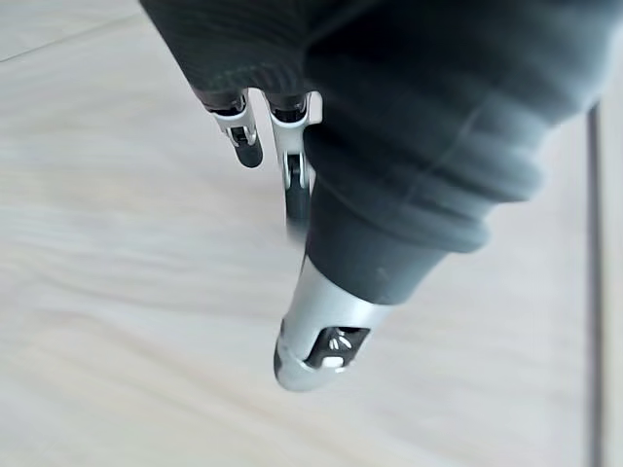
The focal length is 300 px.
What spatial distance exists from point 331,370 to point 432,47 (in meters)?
0.078

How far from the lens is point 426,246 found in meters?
0.061

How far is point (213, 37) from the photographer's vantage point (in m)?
0.072

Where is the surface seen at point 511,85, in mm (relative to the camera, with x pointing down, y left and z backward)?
(-22, -26, -41)

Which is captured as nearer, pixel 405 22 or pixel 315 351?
pixel 405 22

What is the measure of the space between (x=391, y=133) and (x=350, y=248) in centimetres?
2.4

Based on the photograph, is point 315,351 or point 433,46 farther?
point 315,351

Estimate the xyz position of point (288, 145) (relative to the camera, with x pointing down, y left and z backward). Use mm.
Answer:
(-59, 17, -170)

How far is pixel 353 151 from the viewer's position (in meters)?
0.056

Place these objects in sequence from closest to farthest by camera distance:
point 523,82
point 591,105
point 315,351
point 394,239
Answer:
point 523,82, point 394,239, point 315,351, point 591,105

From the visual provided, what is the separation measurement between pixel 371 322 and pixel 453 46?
5.9 centimetres

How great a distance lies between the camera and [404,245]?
61mm

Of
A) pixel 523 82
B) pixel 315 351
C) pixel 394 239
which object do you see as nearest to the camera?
pixel 523 82

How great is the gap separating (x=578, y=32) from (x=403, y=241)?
3.8 centimetres

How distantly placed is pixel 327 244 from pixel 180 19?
5.9cm

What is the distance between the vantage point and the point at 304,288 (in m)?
0.080

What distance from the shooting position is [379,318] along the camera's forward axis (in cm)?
7.8

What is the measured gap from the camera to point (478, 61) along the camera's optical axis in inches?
1.57

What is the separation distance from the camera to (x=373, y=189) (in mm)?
56

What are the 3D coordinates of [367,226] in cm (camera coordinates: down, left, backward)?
(-0.5, -1.0, -6.1)

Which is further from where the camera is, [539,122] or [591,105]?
[591,105]

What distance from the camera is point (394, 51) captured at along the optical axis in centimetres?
4.5
